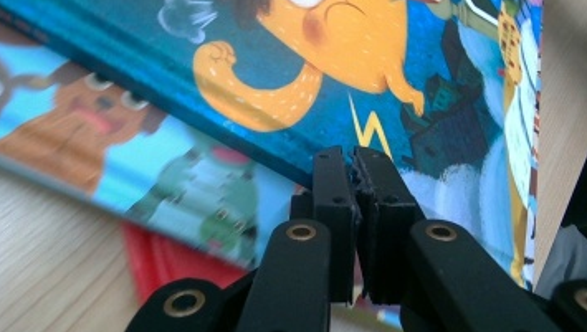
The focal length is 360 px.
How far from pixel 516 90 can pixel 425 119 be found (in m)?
0.074

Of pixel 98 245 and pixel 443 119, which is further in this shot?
pixel 443 119

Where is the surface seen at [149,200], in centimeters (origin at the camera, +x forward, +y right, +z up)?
(8.5, -3.3, -0.8)

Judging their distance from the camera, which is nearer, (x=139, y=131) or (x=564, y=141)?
(x=139, y=131)

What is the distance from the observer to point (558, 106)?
8.85 inches

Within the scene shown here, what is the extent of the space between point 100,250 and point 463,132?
139 millimetres

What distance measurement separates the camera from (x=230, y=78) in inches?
3.95

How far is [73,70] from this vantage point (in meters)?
0.097

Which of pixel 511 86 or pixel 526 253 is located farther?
pixel 511 86

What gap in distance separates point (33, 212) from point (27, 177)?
1.0 cm

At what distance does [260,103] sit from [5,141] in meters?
0.061

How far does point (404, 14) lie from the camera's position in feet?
0.509

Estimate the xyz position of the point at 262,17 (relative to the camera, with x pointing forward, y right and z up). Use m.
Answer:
(0.113, -0.010, 0.046)

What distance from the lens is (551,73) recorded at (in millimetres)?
234

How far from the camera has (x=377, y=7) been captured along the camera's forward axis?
0.483ft

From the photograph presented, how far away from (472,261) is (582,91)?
263 mm

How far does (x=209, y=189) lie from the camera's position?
9.8cm

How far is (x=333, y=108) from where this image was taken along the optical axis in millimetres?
115

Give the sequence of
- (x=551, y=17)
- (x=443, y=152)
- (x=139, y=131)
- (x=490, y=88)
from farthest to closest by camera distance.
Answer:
(x=551, y=17) → (x=490, y=88) → (x=443, y=152) → (x=139, y=131)

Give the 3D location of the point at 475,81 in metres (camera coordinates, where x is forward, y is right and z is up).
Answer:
(0.162, 0.084, 0.039)

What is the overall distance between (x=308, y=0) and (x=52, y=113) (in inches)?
3.43

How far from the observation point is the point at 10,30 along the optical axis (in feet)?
0.309

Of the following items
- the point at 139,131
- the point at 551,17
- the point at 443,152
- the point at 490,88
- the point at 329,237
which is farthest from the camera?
the point at 551,17
